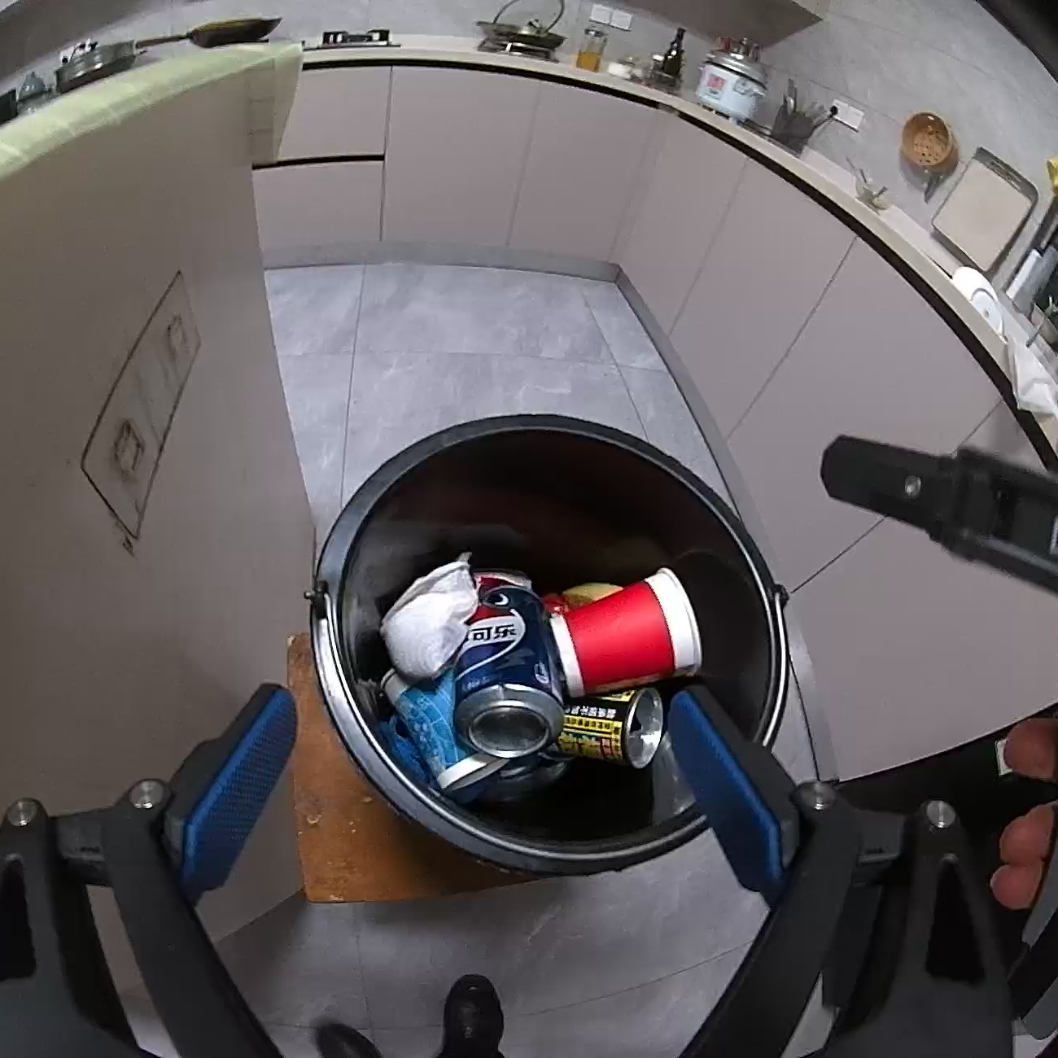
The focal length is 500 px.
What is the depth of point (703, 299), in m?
1.132
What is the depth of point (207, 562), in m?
0.367
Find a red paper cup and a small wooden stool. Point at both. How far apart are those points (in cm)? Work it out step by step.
Red paper cup: at (634, 637), depth ~ 26.8 cm
Small wooden stool: at (358, 850), depth ~ 34.7 cm
Gap across the image ~ 27.1 cm
Depth gap = 34.7 - 26.8 = 7.9 cm
Straight-line distance = sqrt(gap across the image**2 + depth gap**2) = sqrt(27.1**2 + 7.9**2) = 28.2 cm
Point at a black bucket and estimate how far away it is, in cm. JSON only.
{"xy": [553, 497], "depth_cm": 32.0}
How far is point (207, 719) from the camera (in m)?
0.333
